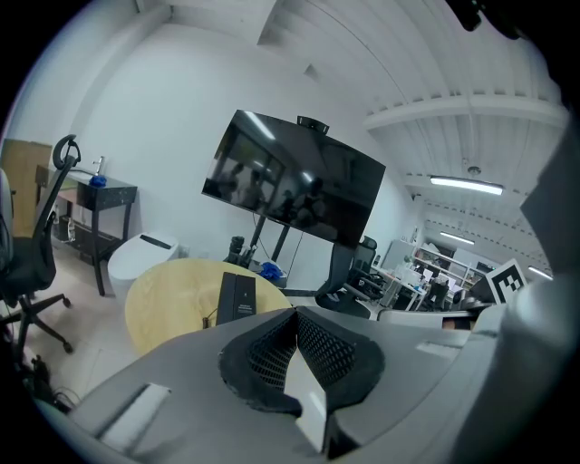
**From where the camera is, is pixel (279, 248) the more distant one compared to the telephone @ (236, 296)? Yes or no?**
yes

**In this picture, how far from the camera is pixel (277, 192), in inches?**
~33.4 inches

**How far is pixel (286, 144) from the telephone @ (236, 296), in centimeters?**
~88.6 centimeters

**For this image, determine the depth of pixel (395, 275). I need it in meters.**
~1.910 meters

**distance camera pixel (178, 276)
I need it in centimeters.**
~40.0 centimeters

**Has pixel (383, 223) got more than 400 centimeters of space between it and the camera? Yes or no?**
no

